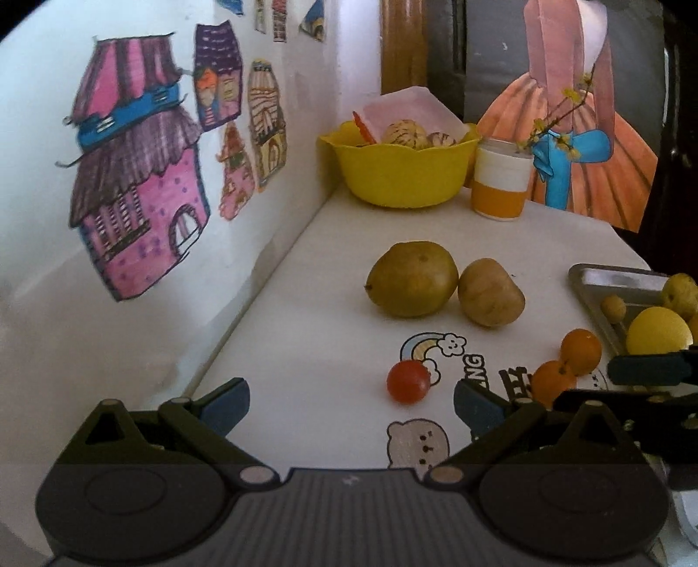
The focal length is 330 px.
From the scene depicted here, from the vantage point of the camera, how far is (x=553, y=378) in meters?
0.157

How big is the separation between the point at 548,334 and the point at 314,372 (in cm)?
17.9

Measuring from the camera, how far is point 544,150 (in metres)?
0.621

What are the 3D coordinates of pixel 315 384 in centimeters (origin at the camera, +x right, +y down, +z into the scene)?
(-2.1, 4.8, 18.5)

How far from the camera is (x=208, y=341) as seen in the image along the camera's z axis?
197mm

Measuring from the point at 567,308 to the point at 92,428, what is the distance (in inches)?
12.79

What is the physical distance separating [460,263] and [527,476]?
0.276m

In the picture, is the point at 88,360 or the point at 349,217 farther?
the point at 349,217

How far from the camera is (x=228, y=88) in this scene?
14.8 centimetres

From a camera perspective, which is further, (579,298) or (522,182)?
(522,182)

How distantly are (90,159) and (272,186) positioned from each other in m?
0.175

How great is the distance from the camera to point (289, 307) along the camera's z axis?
0.809 feet

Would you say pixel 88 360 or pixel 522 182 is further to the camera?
pixel 522 182

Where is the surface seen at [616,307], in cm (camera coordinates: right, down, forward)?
(23.1, 0.4, 21.2)

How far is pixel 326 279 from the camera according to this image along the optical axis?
28.1 centimetres

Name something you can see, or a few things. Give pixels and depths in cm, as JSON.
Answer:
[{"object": "table", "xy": [331, 305], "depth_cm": 25.0}, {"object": "cherry tomato", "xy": [408, 382], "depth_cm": 16.6}, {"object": "yellow bowl", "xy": [402, 174], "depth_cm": 35.2}]

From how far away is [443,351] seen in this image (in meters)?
0.208

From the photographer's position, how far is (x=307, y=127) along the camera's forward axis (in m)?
0.334
